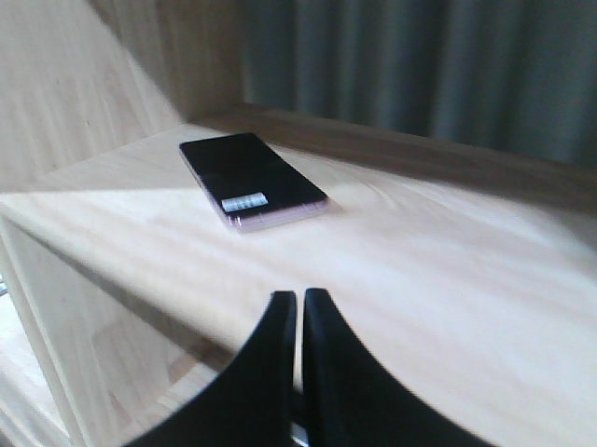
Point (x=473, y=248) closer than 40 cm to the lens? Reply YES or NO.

YES

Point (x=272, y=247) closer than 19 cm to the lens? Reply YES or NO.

NO

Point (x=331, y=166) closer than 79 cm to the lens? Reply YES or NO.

YES

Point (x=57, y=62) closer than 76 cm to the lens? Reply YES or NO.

YES

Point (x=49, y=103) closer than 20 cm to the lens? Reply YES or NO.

NO

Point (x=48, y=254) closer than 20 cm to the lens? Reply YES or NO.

NO

